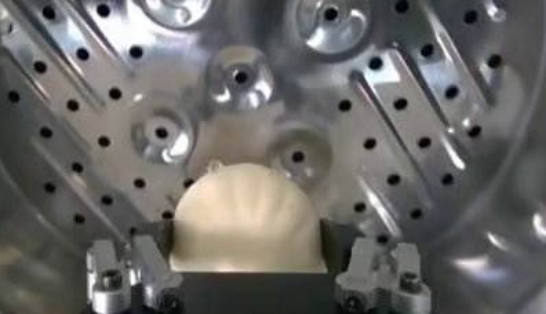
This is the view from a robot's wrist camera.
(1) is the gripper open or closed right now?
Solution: The gripper is open, with its two jaws spread apart.
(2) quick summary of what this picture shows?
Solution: A gripper with a rounded cream-colored piece between its two jaws faces a shiny metal surface with small holes, raised ridges and round dimples, like the inside of a drum.
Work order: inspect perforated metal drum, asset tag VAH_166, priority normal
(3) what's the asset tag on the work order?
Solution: The asset tag is VAH_166.
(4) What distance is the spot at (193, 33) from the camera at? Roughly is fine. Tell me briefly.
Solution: Approximately 207 mm.
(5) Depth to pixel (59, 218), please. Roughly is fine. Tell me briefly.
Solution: About 244 mm.
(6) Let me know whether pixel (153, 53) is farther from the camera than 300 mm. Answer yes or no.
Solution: No.
